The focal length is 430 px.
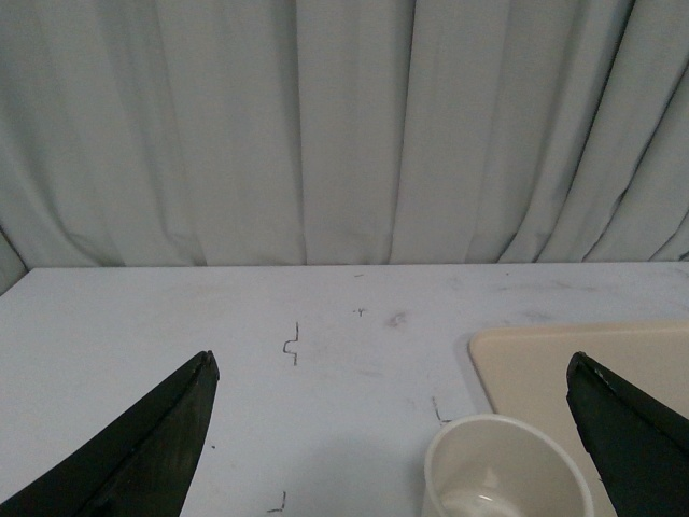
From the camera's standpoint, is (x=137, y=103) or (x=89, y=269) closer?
(x=137, y=103)

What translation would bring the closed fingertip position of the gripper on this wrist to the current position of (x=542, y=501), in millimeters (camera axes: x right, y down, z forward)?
(130, 144, 196)

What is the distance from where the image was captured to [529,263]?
24.81 inches

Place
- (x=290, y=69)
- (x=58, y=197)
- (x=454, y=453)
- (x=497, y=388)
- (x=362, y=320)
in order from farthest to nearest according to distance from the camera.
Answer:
(x=58, y=197), (x=362, y=320), (x=290, y=69), (x=497, y=388), (x=454, y=453)

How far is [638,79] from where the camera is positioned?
0.460 m

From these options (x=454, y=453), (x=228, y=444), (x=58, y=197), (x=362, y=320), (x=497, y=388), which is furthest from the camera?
(x=58, y=197)

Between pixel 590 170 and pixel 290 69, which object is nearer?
pixel 290 69

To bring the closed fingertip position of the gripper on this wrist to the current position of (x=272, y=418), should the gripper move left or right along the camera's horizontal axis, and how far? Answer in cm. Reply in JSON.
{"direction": "left", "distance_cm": 7.4}

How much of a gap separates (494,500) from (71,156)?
575 mm

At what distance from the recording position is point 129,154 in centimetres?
50.2

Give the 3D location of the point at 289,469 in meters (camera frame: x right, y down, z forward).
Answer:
(-0.045, 0.166, 0.349)

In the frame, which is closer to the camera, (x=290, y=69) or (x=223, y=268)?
(x=290, y=69)

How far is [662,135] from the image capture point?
0.502 meters

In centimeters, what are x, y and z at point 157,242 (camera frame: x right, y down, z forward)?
(-25.4, -3.0, 58.4)

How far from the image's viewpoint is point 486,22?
0.429m

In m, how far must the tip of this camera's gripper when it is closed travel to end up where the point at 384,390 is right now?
0.338

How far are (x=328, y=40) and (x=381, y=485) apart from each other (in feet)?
1.367

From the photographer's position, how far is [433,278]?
0.594 metres

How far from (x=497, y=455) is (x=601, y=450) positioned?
0.818ft

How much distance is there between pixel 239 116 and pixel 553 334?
0.434 meters

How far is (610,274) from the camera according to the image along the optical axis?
1.989 feet

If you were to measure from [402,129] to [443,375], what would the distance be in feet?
0.910

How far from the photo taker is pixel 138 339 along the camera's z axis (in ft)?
1.594

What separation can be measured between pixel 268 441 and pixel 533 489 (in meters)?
0.212

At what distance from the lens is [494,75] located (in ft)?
1.508

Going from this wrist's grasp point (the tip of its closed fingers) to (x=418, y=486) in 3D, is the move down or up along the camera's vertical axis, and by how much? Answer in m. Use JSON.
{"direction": "down", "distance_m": 0.153}

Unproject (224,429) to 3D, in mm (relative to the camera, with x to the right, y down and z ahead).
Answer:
(-107, 147, 383)
